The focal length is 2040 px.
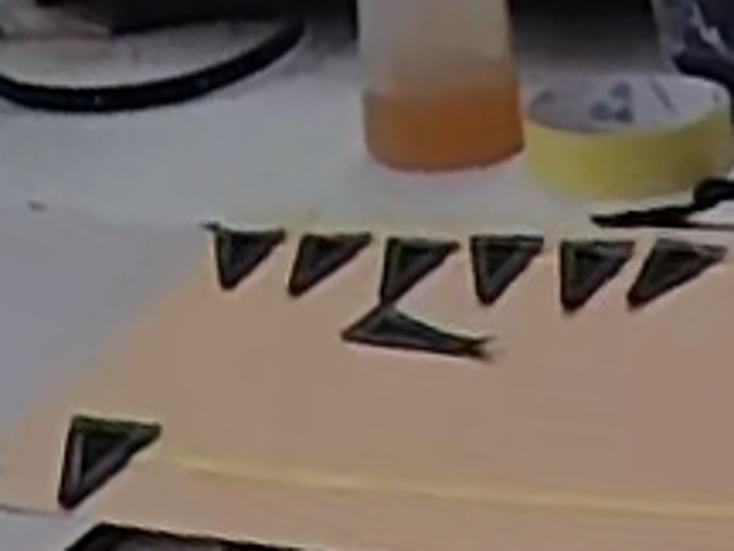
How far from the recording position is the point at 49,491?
531 millimetres

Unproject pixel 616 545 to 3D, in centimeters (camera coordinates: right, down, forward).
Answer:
(6.2, 6.7, 50.3)

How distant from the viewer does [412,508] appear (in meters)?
0.522

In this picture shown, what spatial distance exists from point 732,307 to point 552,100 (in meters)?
0.241

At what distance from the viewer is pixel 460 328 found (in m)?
0.626

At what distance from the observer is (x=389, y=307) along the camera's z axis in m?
0.645

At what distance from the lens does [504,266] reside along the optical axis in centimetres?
65.7

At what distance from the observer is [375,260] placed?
66.1 cm

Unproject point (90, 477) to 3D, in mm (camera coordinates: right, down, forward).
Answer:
(-72, 53, 535)

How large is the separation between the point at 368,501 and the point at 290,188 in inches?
15.61

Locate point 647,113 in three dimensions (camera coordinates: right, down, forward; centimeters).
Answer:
(11.6, -6.7, 84.1)

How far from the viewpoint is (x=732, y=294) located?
2.092ft

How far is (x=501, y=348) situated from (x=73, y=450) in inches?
5.39

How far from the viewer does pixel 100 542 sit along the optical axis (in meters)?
0.516

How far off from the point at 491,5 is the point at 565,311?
22.8cm

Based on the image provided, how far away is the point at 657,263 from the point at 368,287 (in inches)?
3.67

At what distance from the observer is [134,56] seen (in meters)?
0.981
